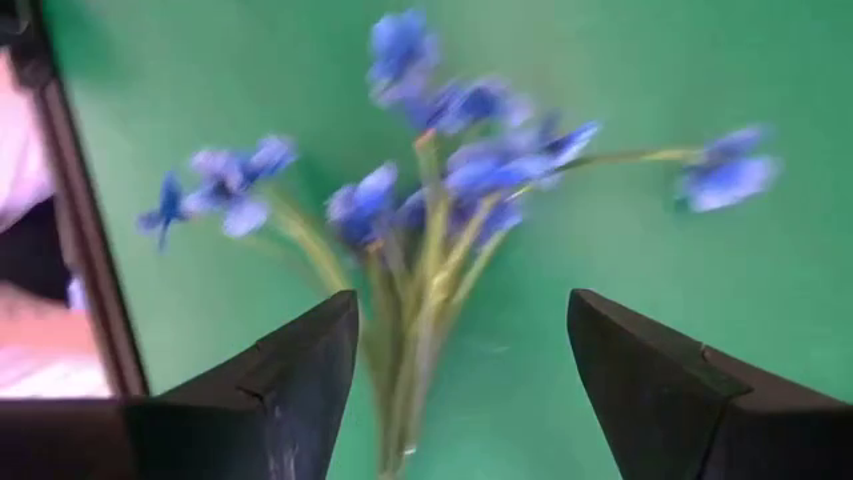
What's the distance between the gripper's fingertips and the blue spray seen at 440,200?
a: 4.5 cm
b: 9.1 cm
b: 9.1 cm
